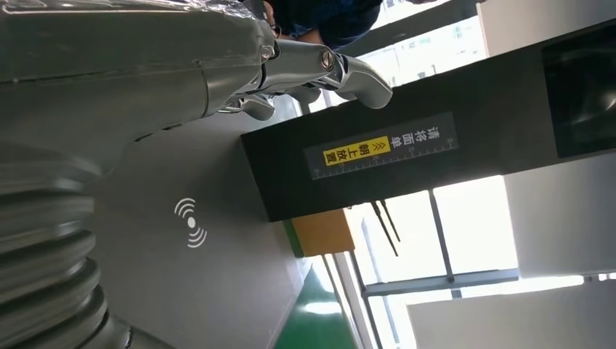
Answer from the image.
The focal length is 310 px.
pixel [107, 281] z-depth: 8.8 in
